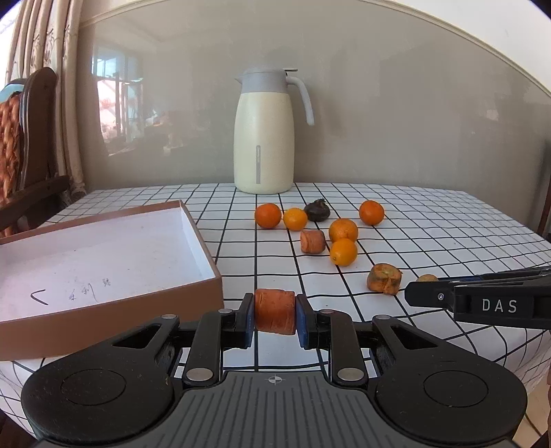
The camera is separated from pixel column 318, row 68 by 551 millimetres.
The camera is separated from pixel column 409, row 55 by 524 millimetres.
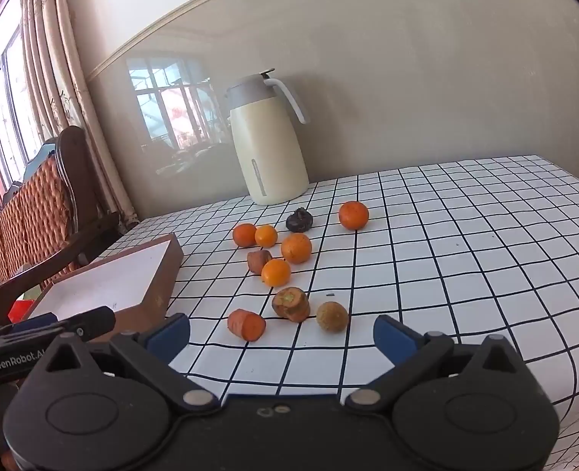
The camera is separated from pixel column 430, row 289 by 253 millimetres.
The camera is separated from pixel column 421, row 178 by 517 millimetres.
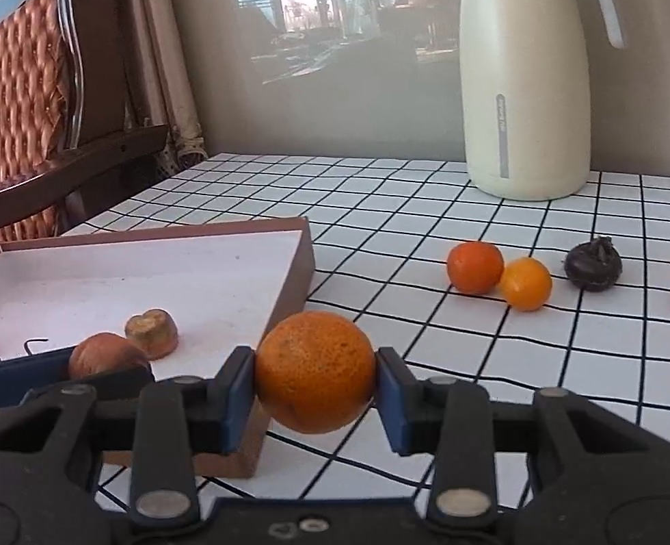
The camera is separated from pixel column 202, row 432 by 95 millimetres.
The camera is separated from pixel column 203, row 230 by 415 millimetres.
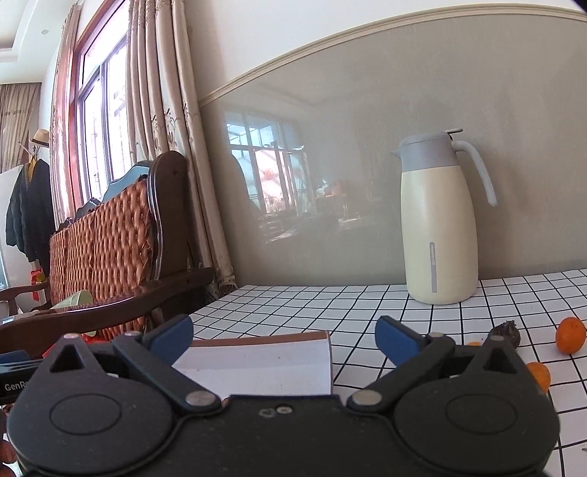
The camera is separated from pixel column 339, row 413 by 51 millimetres.
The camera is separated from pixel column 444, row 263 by 391 millimetres.
